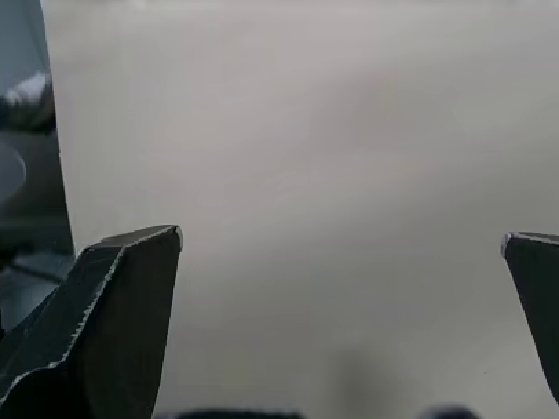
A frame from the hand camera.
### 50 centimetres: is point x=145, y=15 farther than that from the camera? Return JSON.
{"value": false}

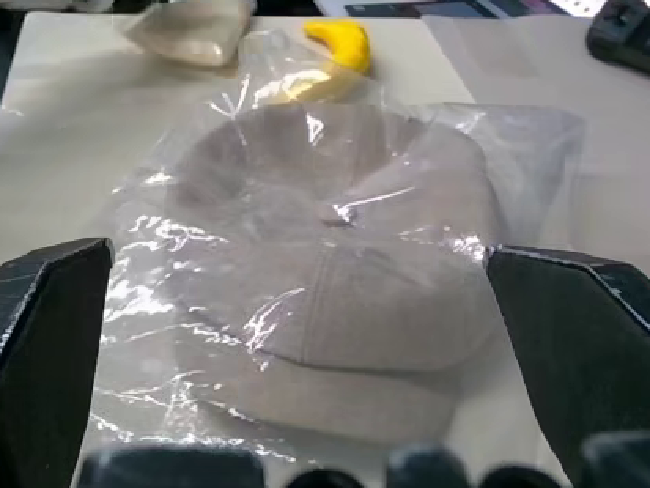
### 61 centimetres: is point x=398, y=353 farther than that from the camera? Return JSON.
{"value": false}

